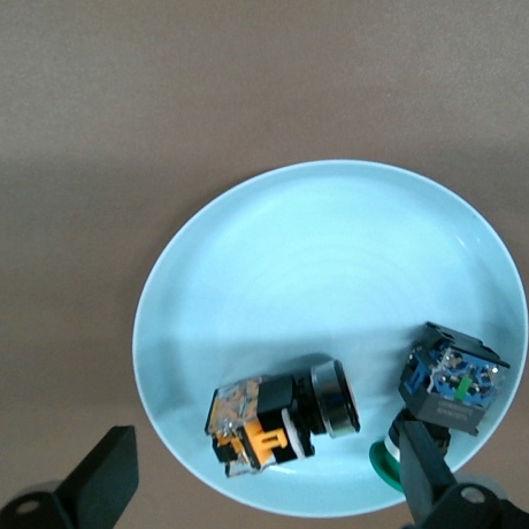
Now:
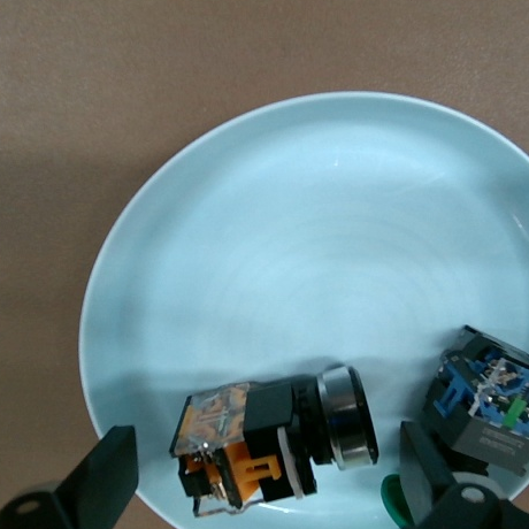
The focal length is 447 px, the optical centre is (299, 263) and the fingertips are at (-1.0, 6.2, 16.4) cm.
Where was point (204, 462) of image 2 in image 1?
[230, 437]
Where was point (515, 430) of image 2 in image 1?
[465, 401]
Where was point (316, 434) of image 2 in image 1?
[311, 411]
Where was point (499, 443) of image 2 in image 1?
[453, 412]
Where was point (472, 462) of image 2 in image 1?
[435, 428]
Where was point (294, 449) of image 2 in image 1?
[295, 423]
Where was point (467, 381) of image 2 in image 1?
[426, 366]
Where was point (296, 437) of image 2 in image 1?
[295, 415]
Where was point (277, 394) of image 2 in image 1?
[281, 384]
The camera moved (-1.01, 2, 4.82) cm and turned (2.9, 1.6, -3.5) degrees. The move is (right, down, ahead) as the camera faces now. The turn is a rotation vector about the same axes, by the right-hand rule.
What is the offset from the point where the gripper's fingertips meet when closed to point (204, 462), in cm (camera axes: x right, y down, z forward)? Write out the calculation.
In image 1: (230, 437)
Lens distortion: small
Corrected for the turn = (230, 437) rotated by (-2.9, -1.6, 3.5) degrees = (204, 459)
Shift in y = 459 - 462 = -3 px, too small to triangulate
Estimated depth ≈ 15.0 cm
Right of the camera = (x - centre x) × depth / focal length = (204 - 299) × 15.0 / 447 = -3.2 cm
Down from the camera = (y - centre y) × depth / focal length = (462 - 263) × 15.0 / 447 = 6.7 cm
From the fingertips = (right, down, depth) - fingertips = (-3.2, 6.7, 15.0) - (-1.0, 6.2, 16.4) = (-2.2, 0.5, -1.4) cm
Between the fingers? maybe
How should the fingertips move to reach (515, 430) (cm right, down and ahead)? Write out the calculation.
In image 1: (465, 401)
Lens distortion: small
Corrected for the turn = (465, 401) rotated by (-2.9, -1.6, 3.5) degrees = (444, 434)
Shift in x = 444 - 515 = -71 px
Pixels from centre = 444 - 299 = 145 px
Depth = (focal length × move right - pixels from centre × move ahead) / shift = (447 × (-1.01) - 145 × 4.82) / (-71) = (-451.47 - 698.9) / (-71) = -1150.37 / (-71) = 16.2 cm
Right of the camera = (x - centre x) × depth / focal length = (515 - 299) × 16.2 / 447 = 7.8 cm
Down from the camera = (y - centre y) × depth / focal length = (430 - 263) × 16.2 / 447 = 6.1 cm
From the fingertips = (right, down, depth) - fingertips = (7.8, 6.1, 16.2) - (-1.0, 6.2, 16.4) = (8.8, -0.1, -0.2) cm
Between the fingers? no
